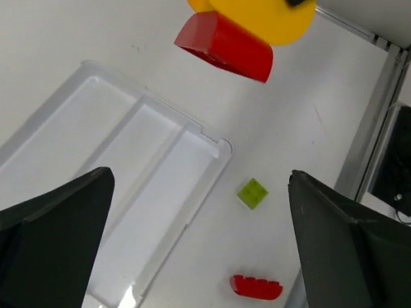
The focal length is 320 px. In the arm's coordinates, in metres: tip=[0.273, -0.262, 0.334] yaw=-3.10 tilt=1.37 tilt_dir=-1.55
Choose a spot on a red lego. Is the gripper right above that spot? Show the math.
Red lego: at (256, 287)
Where the gripper would land: (176, 264)
Error right in the image ≈ 0.101 m
Error up in the image ≈ -0.028 m
Image right, in the arm's axes = (cos(yaw), sin(yaw)) = (cos(-3.10), sin(-3.10)) = (-0.999, -0.042)
Image up, in the arm's axes = (-sin(yaw), cos(yaw)) = (0.042, -0.999)
Move = error right × image right + error up × image up = 0.101 × (-0.999, -0.042) + (-0.028) × (0.042, -0.999) = (-0.102, 0.024) m
Target = tip + move = (0.273, -0.262) + (-0.102, 0.024) = (0.171, -0.238) m
Length of the move = √((-0.102)² + 0.024²) = 0.105 m
Lined up (within 0.02 m)? 0.105 ≥ 0.02, so no
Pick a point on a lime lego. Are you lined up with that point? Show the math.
Lime lego: at (252, 193)
Where the gripper would land: (176, 264)
Error right in the image ≈ 0.105 m
Error up in the image ≈ 0.101 m
Image right, in the arm's axes = (cos(yaw), sin(yaw)) = (cos(-3.10), sin(-3.10)) = (-0.999, -0.042)
Image up, in the arm's axes = (-sin(yaw), cos(yaw)) = (0.042, -0.999)
Move = error right × image right + error up × image up = 0.105 × (-0.999, -0.042) + 0.101 × (0.042, -0.999) = (-0.101, -0.105) m
Target = tip + move = (0.273, -0.262) + (-0.101, -0.105) = (0.172, -0.367) m
Length of the move = √((-0.101)² + (-0.105)²) = 0.146 m
Lined up (within 0.02 m)? 0.146 ≥ 0.02, so no
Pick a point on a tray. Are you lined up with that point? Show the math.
Tray: at (111, 147)
Where the gripper would land: (176, 264)
Error right in the image ≈ -0.105 m
Error up in the image ≈ 0.161 m
Image right, in the arm's axes = (cos(yaw), sin(yaw)) = (cos(-3.10), sin(-3.10)) = (-0.999, -0.042)
Image up, in the arm's axes = (-sin(yaw), cos(yaw)) = (0.042, -0.999)
Move = error right × image right + error up × image up = -0.105 × (-0.999, -0.042) + 0.161 × (0.042, -0.999) = (0.112, -0.156) m
Target = tip + move = (0.273, -0.262) + (0.112, -0.156) = (0.385, -0.418) m
Length of the move = √(0.112² + (-0.156)²) = 0.192 m
Lined up (within 0.02 m)? 0.192 ≥ 0.02, so no
